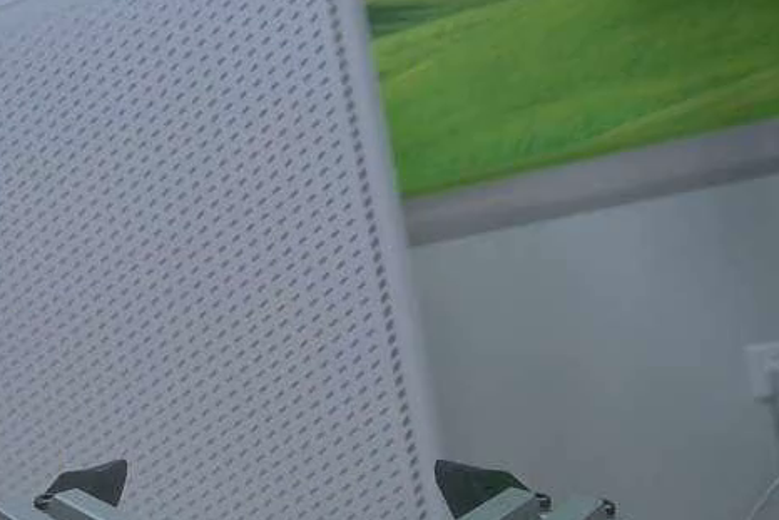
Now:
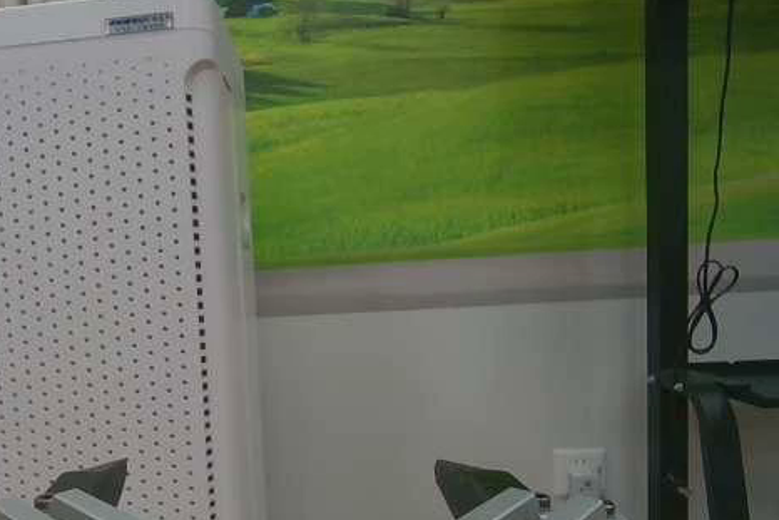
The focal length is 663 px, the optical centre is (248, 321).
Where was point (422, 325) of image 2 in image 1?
[571, 232]
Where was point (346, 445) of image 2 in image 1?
[505, 371]
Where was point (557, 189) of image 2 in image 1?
[707, 63]
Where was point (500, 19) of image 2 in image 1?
out of view
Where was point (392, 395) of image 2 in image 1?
[548, 311]
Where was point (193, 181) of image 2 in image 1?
[340, 50]
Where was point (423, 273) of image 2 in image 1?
[566, 177]
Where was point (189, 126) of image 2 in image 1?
out of view
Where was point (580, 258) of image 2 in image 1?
[746, 131]
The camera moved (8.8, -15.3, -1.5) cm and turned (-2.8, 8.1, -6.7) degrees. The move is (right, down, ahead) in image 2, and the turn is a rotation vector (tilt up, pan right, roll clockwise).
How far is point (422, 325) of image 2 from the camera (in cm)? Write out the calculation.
Same point in image 1: (571, 232)
Lens distortion: small
Corrected for the turn = (571, 232) rotated by (2.8, -8.1, 6.7) degrees = (473, 236)
Disparity in y = 236 - 325 = -89 px
Pixels from centre = 236 - 321 = -85 px
Depth = (focal length × move down - pixels from centre × move ahead) / disparity = (663 × (-15.3) - (-85) × (-1.5)) / (-89) = (-10143.9 - 127.5) / (-89) = -10271.4 / (-89) = 115.4 cm
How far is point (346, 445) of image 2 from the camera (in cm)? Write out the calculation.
Same point in image 1: (505, 371)
Lens distortion: small
Corrected for the turn = (505, 371) rotated by (2.8, -8.1, 6.7) degrees = (396, 360)
Disparity in y = 360 - 445 = -85 px
Pixels from centre = 360 - 321 = 39 px
Depth = (focal length × move down - pixels from centre × move ahead) / disparity = (663 × (-15.3) - 39 × (-1.5)) / (-85) = (-10143.9 - (-58.5)) / (-85) = -10085.4 / (-85) = 118.7 cm
